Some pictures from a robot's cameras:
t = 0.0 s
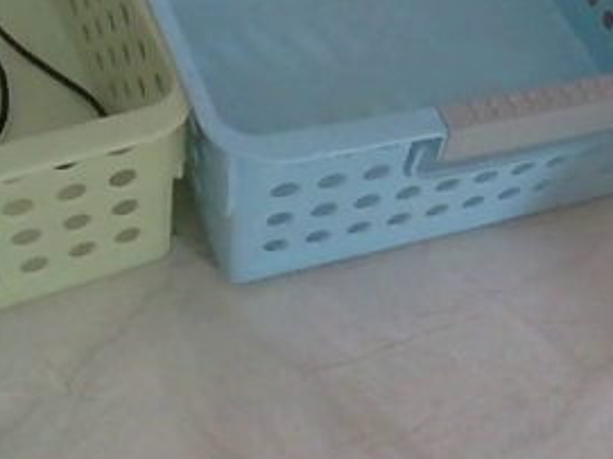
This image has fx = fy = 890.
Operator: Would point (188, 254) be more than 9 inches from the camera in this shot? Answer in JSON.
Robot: {"answer": true}
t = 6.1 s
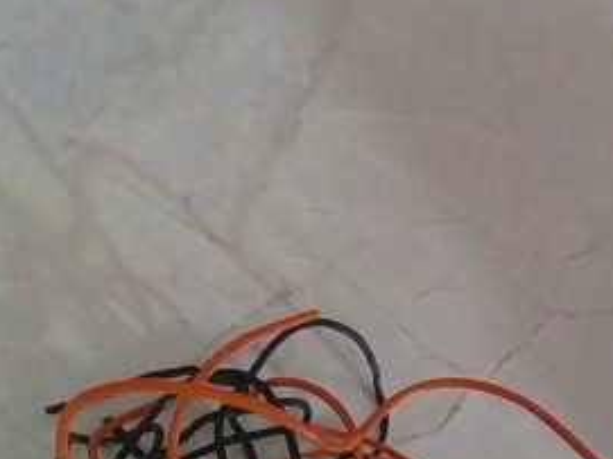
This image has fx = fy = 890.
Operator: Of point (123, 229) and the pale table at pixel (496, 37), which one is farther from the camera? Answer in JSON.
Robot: {"answer": "pale table at pixel (496, 37)"}
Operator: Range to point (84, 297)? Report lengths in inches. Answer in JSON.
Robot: {"answer_in": 7.5}
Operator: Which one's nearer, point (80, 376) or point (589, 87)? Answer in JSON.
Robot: {"answer": "point (80, 376)"}
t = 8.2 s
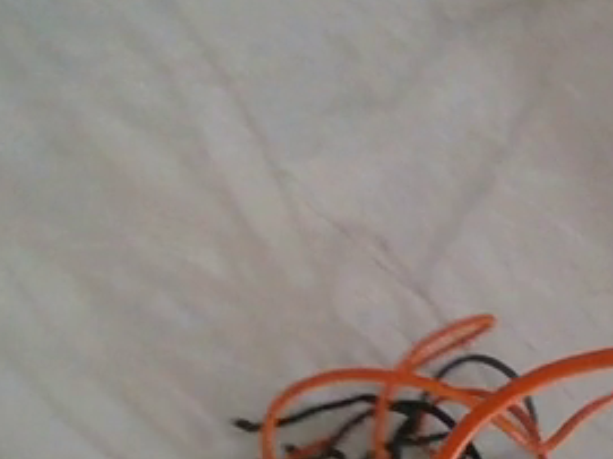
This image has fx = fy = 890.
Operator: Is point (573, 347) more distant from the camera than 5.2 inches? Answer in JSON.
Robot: {"answer": true}
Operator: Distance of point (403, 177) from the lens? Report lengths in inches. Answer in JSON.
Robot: {"answer_in": 8.3}
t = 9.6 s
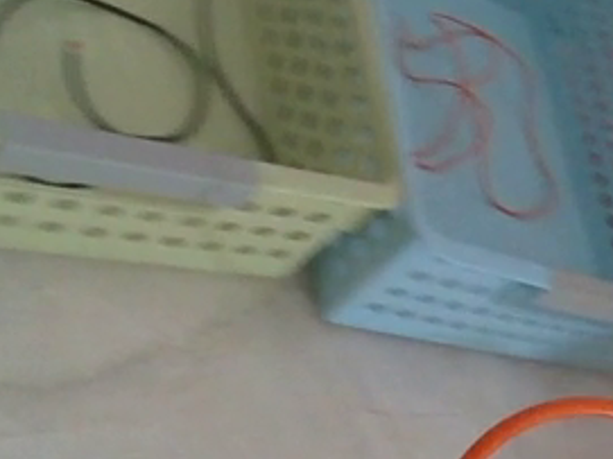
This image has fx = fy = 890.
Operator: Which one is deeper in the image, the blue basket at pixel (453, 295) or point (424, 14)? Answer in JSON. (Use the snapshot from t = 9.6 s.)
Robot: {"answer": "point (424, 14)"}
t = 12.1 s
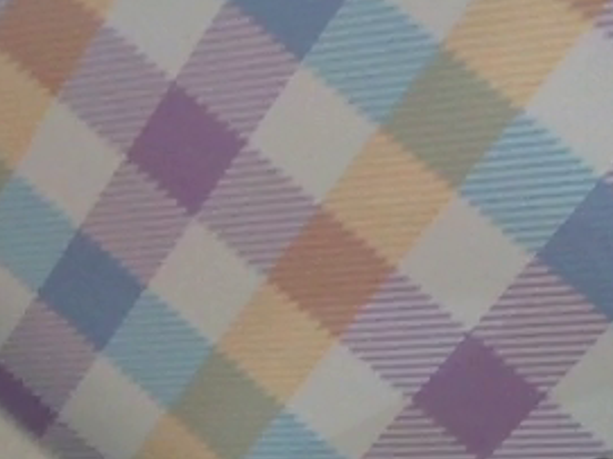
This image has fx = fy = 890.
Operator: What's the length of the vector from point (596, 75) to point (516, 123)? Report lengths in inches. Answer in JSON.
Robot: {"answer_in": 2.9}
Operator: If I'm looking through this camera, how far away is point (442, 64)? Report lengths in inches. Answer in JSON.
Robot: {"answer_in": 29.5}
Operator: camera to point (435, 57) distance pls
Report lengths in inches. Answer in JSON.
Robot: {"answer_in": 29.5}
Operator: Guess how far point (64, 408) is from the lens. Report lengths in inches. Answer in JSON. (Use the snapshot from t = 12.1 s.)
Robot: {"answer_in": 36.3}
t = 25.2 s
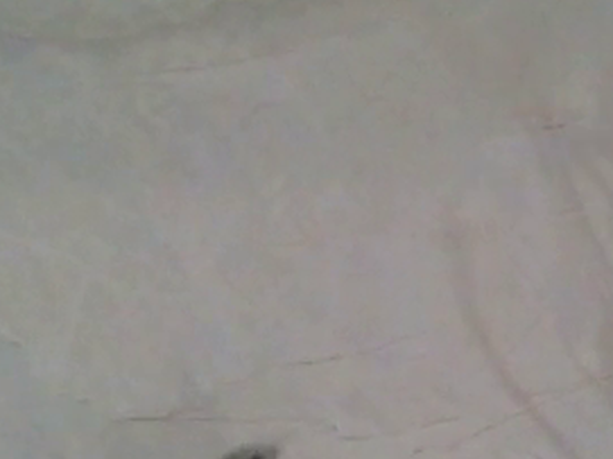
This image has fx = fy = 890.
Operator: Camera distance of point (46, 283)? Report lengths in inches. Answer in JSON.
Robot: {"answer_in": 9.6}
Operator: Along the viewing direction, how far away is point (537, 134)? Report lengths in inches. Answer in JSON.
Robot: {"answer_in": 10.9}
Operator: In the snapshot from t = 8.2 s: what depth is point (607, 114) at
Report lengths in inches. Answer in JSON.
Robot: {"answer_in": 9.5}
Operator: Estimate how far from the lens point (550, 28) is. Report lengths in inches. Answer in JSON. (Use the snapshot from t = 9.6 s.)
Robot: {"answer_in": 22.8}
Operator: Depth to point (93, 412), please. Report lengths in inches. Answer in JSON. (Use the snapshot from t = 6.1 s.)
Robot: {"answer_in": 7.3}
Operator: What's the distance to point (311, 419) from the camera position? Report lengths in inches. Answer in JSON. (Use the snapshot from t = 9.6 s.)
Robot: {"answer_in": 13.9}
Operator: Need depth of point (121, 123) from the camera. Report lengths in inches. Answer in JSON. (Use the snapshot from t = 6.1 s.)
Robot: {"answer_in": 8.0}
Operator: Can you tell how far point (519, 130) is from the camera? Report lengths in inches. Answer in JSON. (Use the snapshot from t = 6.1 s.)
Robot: {"answer_in": 10.1}
